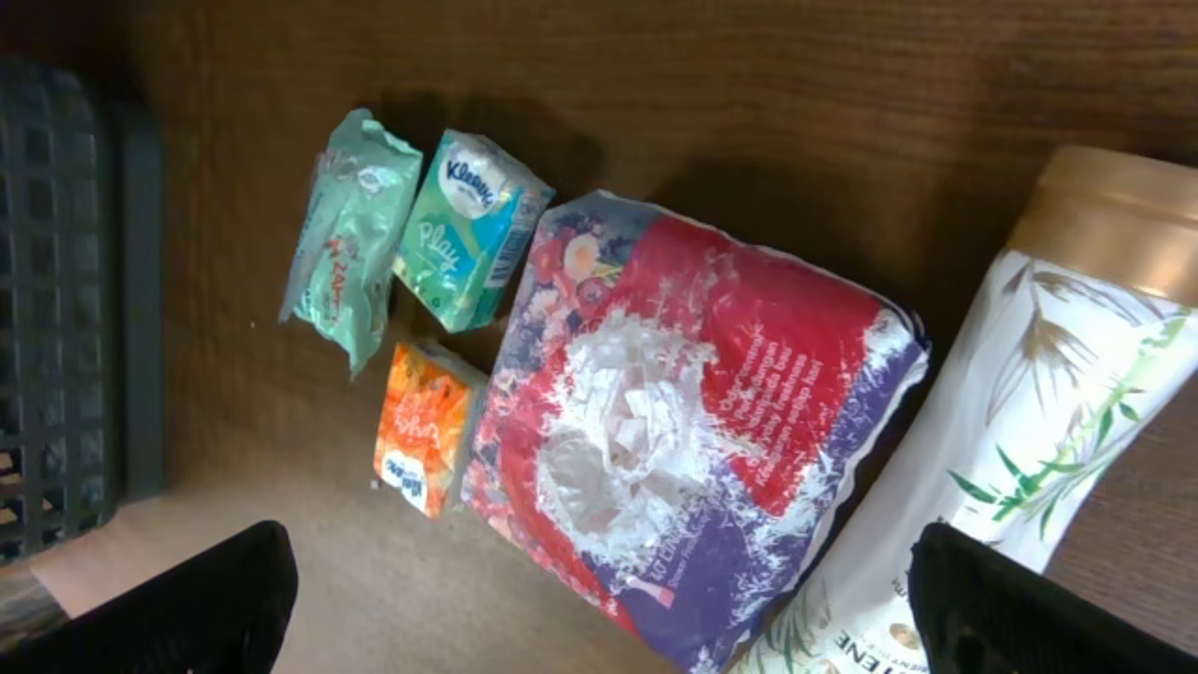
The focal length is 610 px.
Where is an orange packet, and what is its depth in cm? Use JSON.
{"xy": [435, 384], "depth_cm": 28.2}
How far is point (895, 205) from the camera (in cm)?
19.8
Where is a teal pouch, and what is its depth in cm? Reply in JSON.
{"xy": [483, 197], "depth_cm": 25.6}
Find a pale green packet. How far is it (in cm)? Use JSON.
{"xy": [367, 167], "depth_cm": 27.8}
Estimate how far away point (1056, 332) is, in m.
0.138
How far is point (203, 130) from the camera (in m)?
0.427
